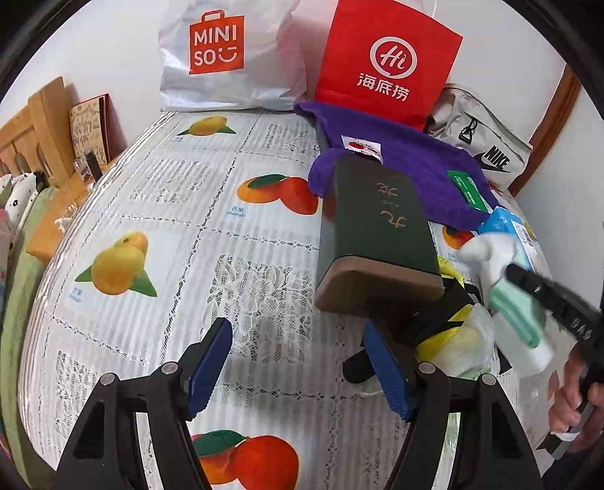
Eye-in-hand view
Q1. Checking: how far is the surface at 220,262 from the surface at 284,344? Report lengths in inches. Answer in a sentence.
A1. The distance separating the surface at 220,262 and the surface at 284,344 is roughly 3.2in.

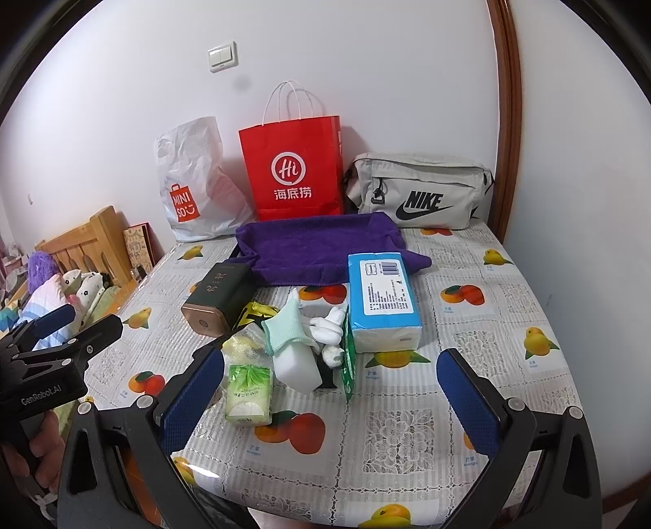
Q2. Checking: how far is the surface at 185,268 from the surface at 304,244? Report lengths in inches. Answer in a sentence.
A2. The distance separating the surface at 185,268 and the surface at 304,244 is roughly 11.8in.

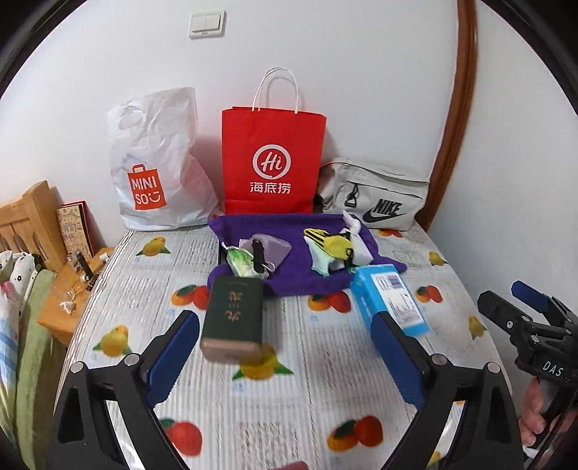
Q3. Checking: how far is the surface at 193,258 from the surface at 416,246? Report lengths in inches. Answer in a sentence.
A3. The distance separating the surface at 193,258 and the surface at 416,246 is roughly 23.4in.

